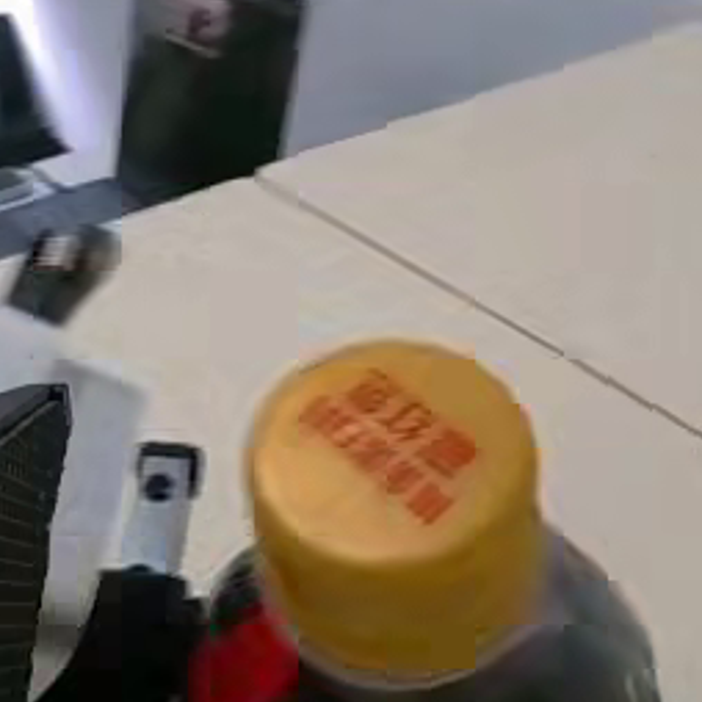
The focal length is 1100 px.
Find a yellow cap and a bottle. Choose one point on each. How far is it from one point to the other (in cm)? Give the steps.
Yellow cap: pixel (393, 454), depth ≈ 9.5 cm
Bottle: pixel (429, 675), depth ≈ 9.9 cm
Gap in the image plane ≈ 2.1 cm
Depth gap = 9.9 − 9.5 = 0.4 cm
Total distance = √(gap in the image plane² + depth gap²) = √(2.1² + 0.4²) = 2.1 cm
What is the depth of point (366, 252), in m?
0.586
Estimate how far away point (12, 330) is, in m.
0.167
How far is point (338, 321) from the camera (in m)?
0.522
